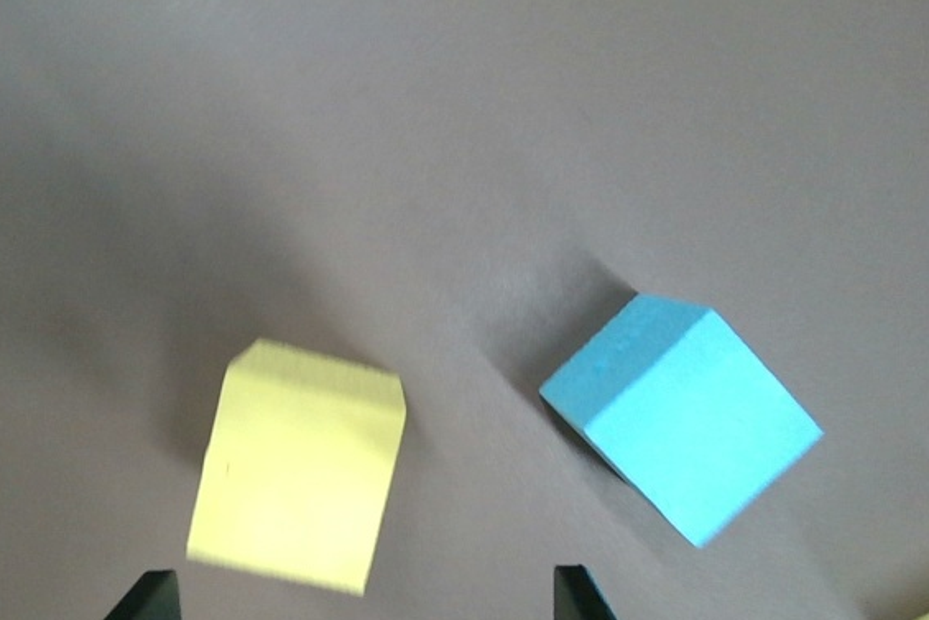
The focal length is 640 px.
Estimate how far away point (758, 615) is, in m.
0.290
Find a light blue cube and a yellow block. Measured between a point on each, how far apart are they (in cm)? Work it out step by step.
Light blue cube: at (666, 390), depth ≈ 21.2 cm
Yellow block: at (309, 423), depth ≈ 20.4 cm
Offset in the image plane ≈ 11.8 cm
Depth offset = 21.2 - 20.4 = 0.8 cm
Distance = sqrt(offset in the image plane^2 + depth offset^2) = sqrt(11.8^2 + 0.8^2) = 11.8 cm
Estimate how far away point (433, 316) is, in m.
0.260
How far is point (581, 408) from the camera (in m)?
0.225
